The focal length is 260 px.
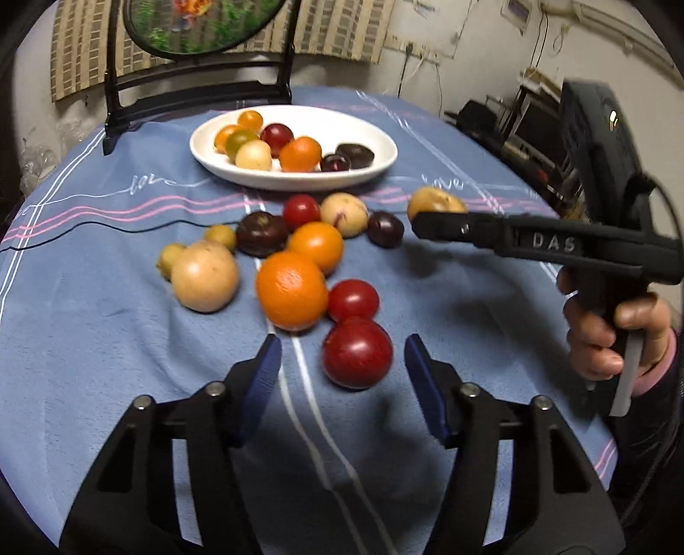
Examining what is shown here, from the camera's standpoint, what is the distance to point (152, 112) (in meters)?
0.321

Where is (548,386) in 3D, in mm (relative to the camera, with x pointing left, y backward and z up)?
(-165, -146, -93)

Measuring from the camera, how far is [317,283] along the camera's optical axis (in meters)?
0.140

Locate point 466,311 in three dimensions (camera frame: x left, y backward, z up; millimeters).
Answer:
(-98, -188, -32)

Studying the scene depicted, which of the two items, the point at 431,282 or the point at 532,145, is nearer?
the point at 431,282

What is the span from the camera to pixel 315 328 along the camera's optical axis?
0.525ft

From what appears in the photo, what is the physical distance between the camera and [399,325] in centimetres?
17.3

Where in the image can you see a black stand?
(201, 25)

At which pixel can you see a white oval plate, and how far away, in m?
(299, 184), 0.219 m

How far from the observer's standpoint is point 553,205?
79.5cm

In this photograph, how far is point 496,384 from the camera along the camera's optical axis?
0.147m

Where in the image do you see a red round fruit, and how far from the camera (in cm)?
[358,352], 11.9 cm

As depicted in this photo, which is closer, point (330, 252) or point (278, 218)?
point (330, 252)

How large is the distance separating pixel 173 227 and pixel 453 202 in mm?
219

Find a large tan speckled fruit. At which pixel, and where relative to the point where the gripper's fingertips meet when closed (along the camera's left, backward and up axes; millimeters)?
[434, 203], offset (-61, -31, 79)

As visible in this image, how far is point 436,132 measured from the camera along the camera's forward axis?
1.565ft

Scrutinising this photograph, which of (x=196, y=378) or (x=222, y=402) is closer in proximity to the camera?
(x=222, y=402)

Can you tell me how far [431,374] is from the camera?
0.086 meters

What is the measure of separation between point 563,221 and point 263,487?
18.1cm

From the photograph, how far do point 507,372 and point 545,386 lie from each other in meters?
0.044

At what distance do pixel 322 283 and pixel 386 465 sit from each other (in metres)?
0.106
